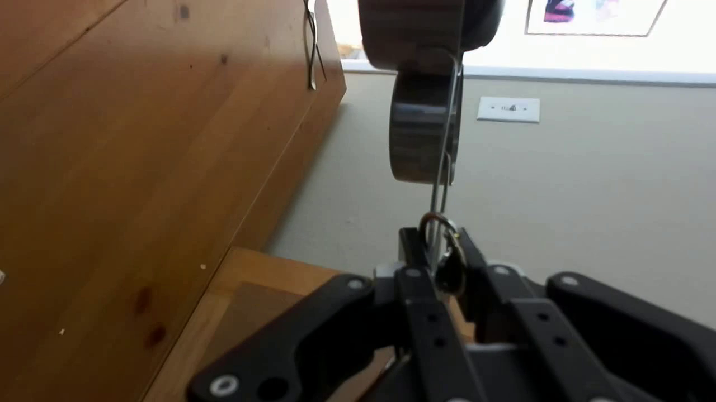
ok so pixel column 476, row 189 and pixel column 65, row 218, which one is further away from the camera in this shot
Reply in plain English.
Pixel column 476, row 189, by depth.
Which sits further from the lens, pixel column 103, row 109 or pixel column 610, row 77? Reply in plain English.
Pixel column 610, row 77, I'd say.
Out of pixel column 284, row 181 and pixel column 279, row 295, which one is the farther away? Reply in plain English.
Pixel column 284, row 181 lies farther out.
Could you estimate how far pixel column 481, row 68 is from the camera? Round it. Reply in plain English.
Maybe 91 cm.
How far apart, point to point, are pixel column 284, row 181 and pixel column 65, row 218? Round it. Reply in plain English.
approx 36 cm
